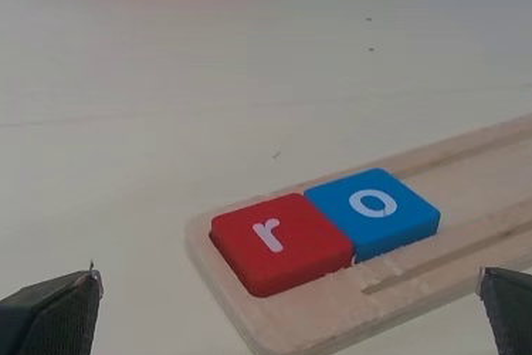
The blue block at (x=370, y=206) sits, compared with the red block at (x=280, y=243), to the right in the photo.
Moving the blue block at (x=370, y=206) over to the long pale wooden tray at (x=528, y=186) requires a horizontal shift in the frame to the right.
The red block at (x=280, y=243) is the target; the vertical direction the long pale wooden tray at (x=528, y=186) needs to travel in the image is down.
